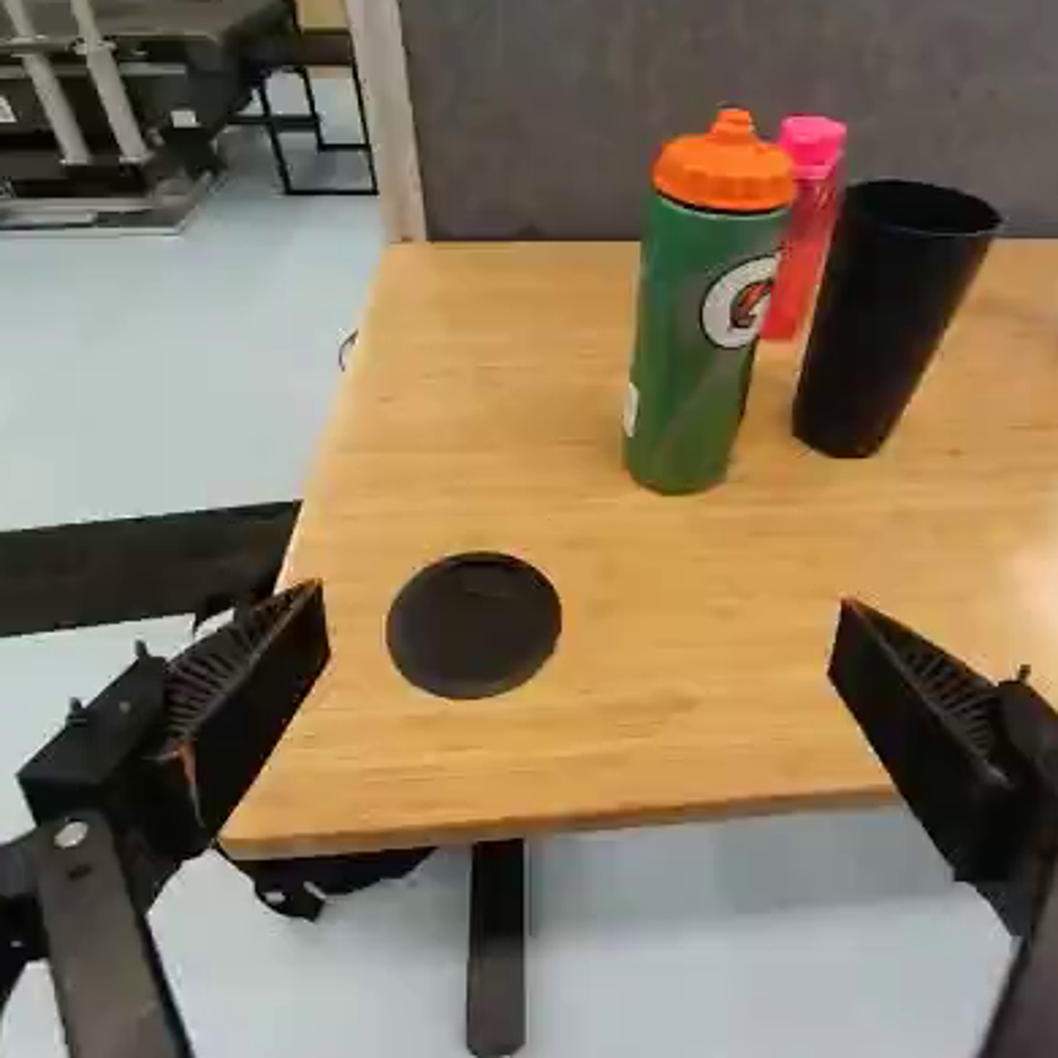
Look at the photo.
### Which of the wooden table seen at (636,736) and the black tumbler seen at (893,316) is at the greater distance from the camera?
the black tumbler

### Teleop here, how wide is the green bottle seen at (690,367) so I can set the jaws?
around 66 mm

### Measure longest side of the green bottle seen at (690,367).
around 217 mm

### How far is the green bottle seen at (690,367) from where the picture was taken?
around 361 mm

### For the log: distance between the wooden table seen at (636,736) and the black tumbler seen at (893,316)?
around 280 mm

